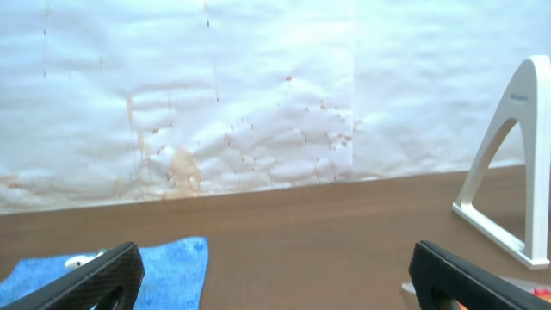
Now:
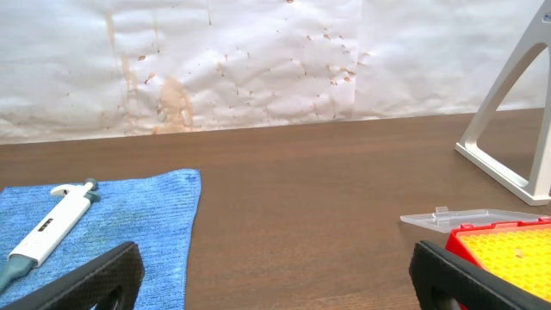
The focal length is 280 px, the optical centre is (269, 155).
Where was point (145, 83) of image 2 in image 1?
[157, 153]
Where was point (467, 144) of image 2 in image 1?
[463, 204]
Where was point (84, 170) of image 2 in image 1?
[97, 237]
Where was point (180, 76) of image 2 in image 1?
[189, 146]
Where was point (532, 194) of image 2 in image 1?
[530, 257]
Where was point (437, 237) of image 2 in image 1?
hidden
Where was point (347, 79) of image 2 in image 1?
[344, 144]
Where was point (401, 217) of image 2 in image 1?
[403, 285]
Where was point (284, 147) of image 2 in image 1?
[288, 211]
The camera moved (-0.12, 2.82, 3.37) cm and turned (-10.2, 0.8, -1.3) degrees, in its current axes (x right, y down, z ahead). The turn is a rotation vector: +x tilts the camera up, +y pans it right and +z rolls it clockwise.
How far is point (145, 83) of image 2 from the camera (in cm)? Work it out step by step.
Same point in image 1: (157, 153)
Lens distortion: small
Corrected for the turn = (157, 153) rotated by (10.2, -0.8, 1.3) degrees = (151, 100)
Shift in y = 100 − 83 = 17 px
Pixels from centre = 100 − 155 = -55 px
Depth = (focal length × move down − pixels from centre × move ahead) ÷ shift = (280 × 2.82 − (-55) × 3.37) ÷ 17 = (789.6 − (-185.35)) ÷ 17 = 974.95 ÷ 17 = 57.4 cm
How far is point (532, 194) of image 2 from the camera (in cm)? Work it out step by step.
Same point in image 1: (530, 257)
Lens distortion: small
Corrected for the turn = (530, 257) rotated by (10.2, -0.8, 1.3) degrees = (509, 208)
Shift in x = 509 − 532 = -23 px
Pixels from centre = 509 − 269 = 240 px
Depth = (focal length × move right − pixels from centre × move ahead) ÷ shift = (280 × (-0.12) − 240 × 3.37) ÷ (-23) = (-33.6 − 808.8) ÷ (-23) = -842.4 ÷ (-23) = 36.6 cm
